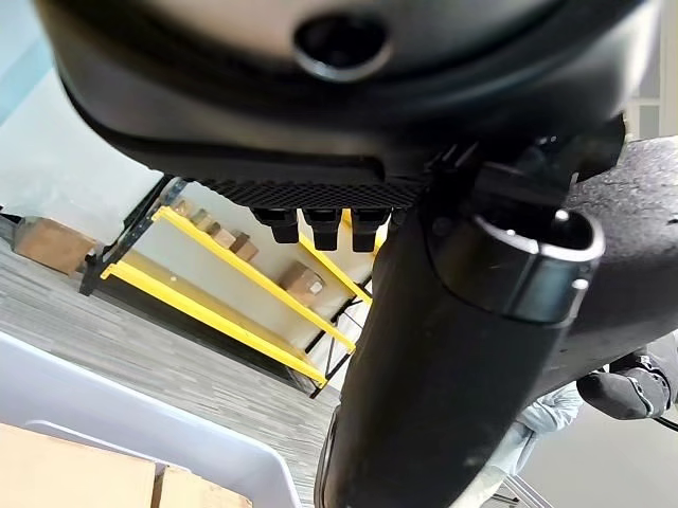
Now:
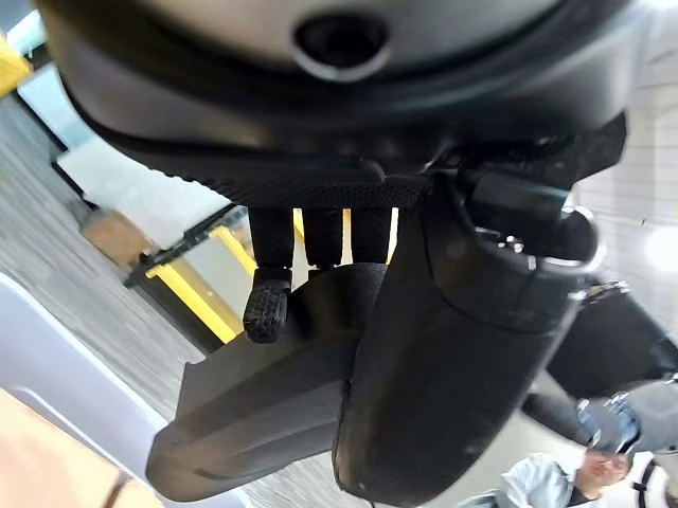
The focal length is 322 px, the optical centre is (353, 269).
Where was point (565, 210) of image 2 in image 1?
on the gripper
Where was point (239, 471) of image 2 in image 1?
hidden
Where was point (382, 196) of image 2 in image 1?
on the gripper
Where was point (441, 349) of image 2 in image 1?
on the gripper
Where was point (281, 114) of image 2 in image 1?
on the gripper
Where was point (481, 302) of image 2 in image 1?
on the gripper
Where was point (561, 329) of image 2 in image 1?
on the gripper
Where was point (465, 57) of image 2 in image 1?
on the gripper
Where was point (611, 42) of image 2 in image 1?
on the gripper
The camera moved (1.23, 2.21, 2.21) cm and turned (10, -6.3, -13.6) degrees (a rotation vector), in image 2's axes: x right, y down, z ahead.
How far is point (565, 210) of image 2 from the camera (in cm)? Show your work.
Same point in image 1: it moves with the camera, so can't triangulate
Depth by eye: about 6.4 cm
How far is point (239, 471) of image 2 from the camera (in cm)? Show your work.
Same point in image 1: hidden, so can't triangulate
Depth by eye: about 19.5 cm
